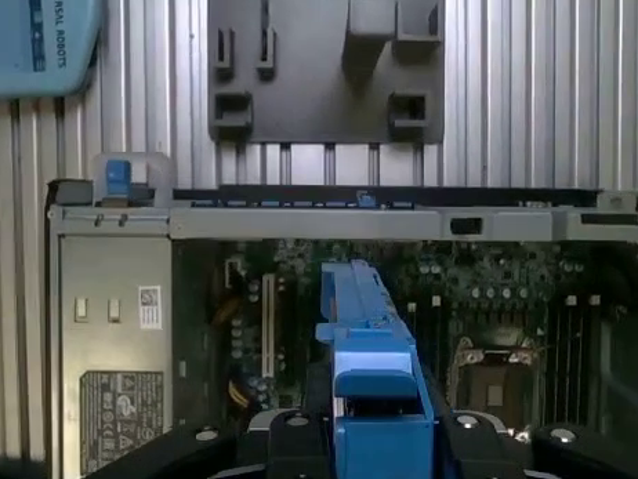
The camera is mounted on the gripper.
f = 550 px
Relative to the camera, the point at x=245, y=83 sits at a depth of 466 mm.
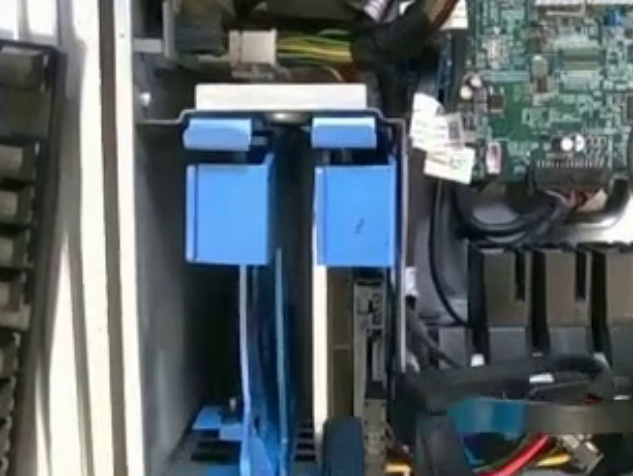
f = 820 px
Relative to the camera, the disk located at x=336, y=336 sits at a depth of 225 mm.
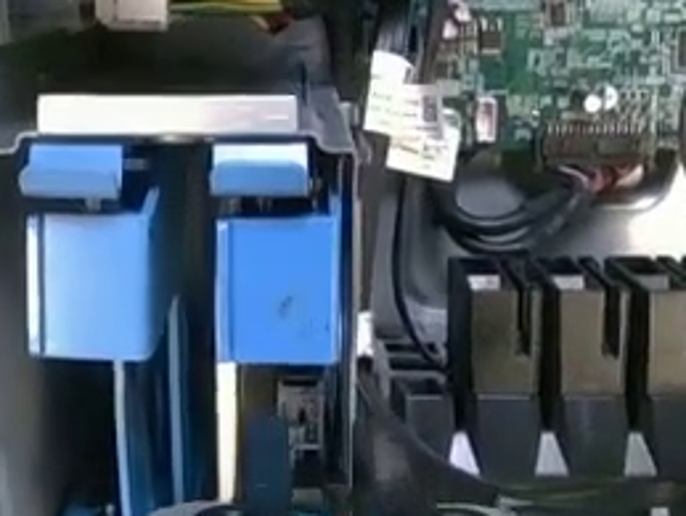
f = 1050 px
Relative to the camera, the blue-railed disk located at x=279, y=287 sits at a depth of 183 mm.
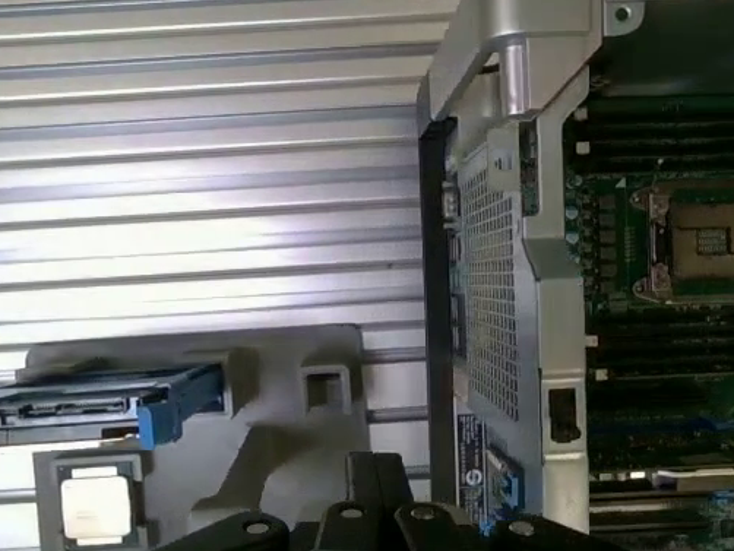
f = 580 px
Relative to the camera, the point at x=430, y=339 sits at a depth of 361 mm.
